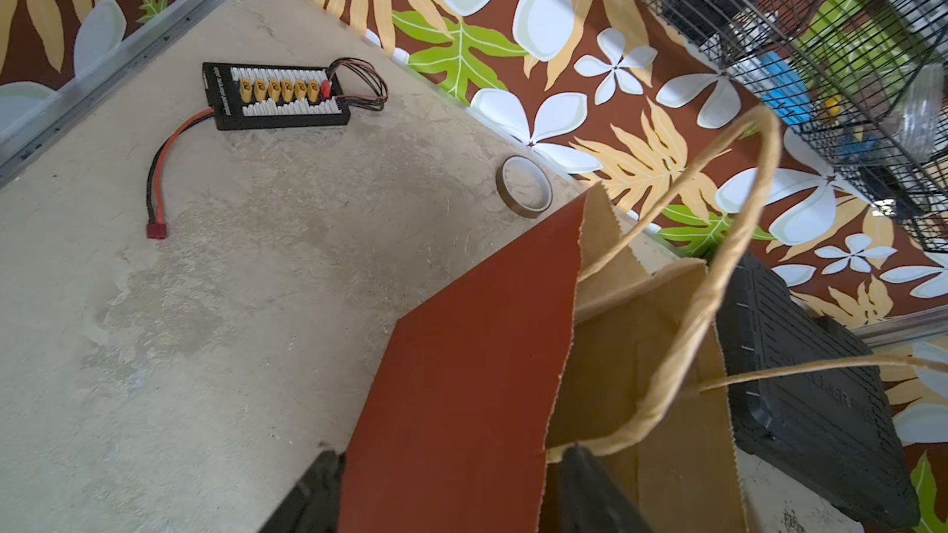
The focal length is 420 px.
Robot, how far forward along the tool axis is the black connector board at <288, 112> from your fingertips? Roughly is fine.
Approx. 39 cm
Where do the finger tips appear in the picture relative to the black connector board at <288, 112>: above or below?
Below
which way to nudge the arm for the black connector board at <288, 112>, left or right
Left
